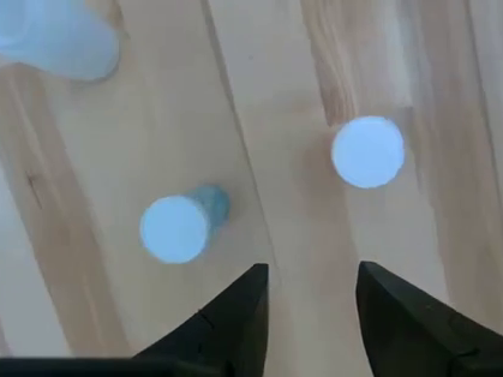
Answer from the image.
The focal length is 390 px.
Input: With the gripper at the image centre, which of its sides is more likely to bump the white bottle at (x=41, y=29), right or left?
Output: left
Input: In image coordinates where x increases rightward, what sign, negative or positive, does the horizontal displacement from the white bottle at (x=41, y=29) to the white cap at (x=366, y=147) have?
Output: positive
